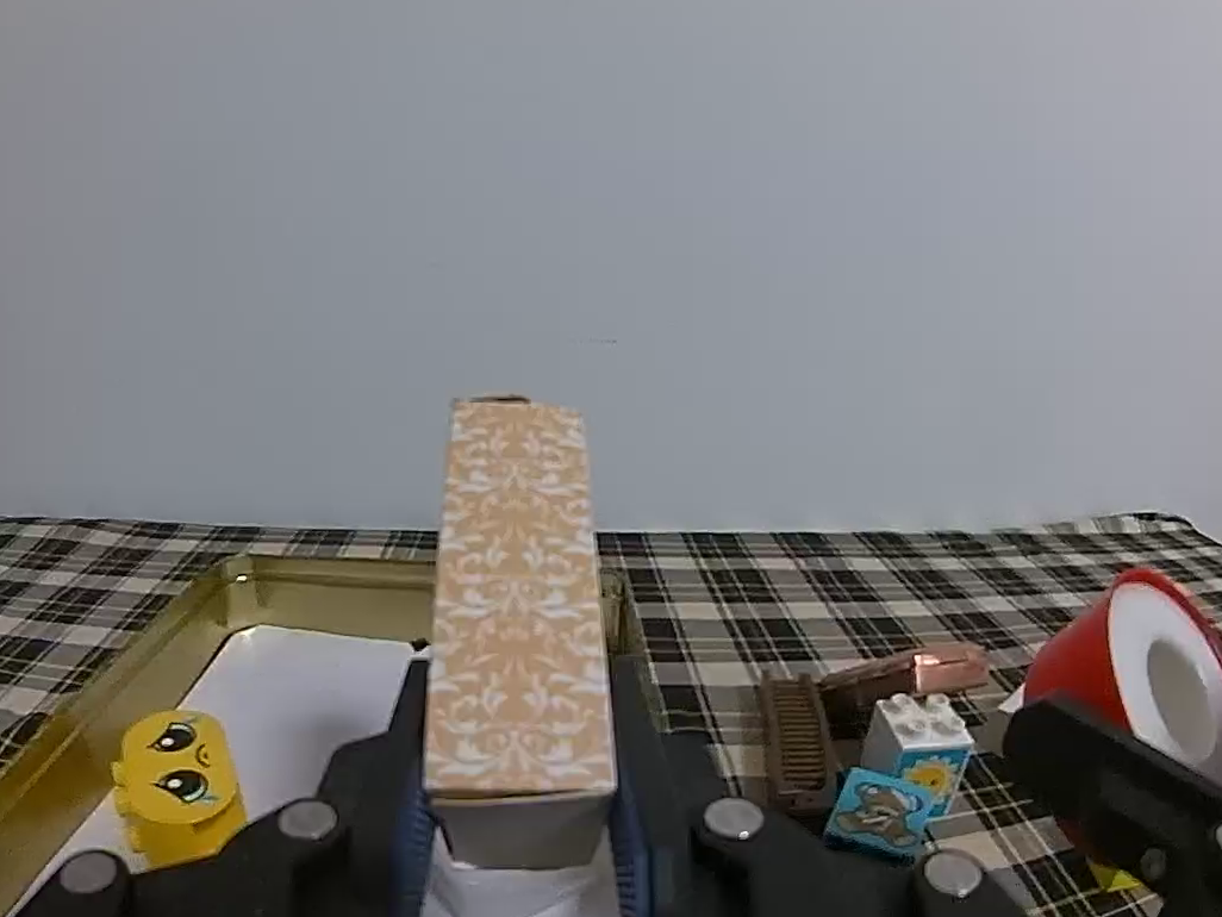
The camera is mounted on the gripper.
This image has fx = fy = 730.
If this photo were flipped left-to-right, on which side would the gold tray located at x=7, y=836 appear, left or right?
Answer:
Right.
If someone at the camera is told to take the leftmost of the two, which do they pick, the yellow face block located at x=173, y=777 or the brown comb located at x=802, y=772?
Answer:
The yellow face block.
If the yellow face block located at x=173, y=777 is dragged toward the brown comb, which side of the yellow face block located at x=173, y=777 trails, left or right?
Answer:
Left.
